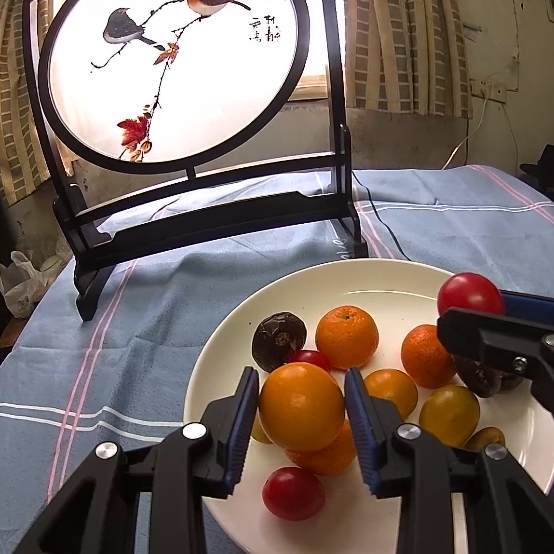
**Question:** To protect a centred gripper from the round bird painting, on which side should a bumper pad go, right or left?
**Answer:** left

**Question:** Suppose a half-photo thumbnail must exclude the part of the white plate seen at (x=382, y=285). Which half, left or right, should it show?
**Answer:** left

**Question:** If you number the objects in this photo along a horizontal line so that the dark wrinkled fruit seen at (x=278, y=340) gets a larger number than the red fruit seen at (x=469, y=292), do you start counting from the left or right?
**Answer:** right

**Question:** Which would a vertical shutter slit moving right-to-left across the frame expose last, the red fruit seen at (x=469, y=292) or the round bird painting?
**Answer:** the round bird painting

